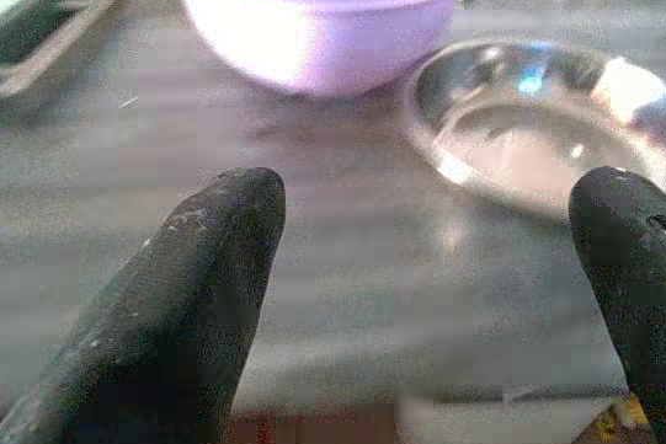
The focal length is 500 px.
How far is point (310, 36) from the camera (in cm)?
20.6
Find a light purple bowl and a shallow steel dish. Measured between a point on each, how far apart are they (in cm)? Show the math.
Light purple bowl: at (324, 10), depth: about 19.5 cm
Shallow steel dish: at (512, 118), depth: about 25.3 cm
Gap in the image plane: about 9.4 cm
Depth gap = 25.3 - 19.5 = 5.8 cm
Total distance = sqrt(gap in the image plane^2 + depth gap^2) = sqrt(9.4^2 + 5.8^2) = 11.0 cm
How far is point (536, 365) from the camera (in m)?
0.159
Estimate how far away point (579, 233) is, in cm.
9.8
